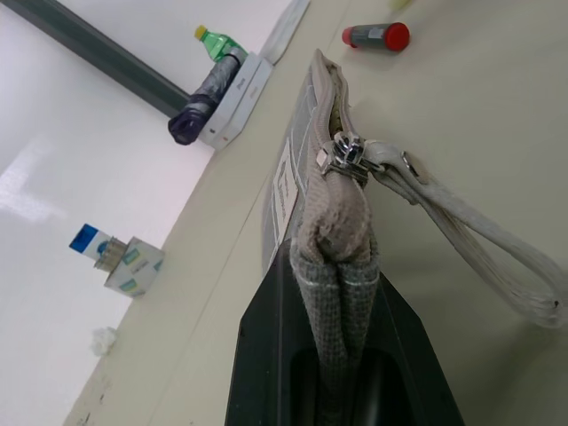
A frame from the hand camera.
Looking through the camera, the limp fabric pouch at pixel (311,175) is about 2.9 inches away.
distance from point (414,330) to point (405,309) is roughly 0.2 inches
From where the picture was taken, point (405,309) is about 2.8 inches away.
Measured from the camera, point (134,292) is 22.0 inches away.
Comparing how far point (392,69) and point (414,330) are from the camera, the nearer is point (414,330).
The distance from the camera to point (366,34) comes out to 11.0 inches.
When point (417,337) and point (346,39) are compared by camera distance, the farther is point (346,39).
The distance from the limp fabric pouch at pixel (311,175) to point (366,34) is 10.1 inches.
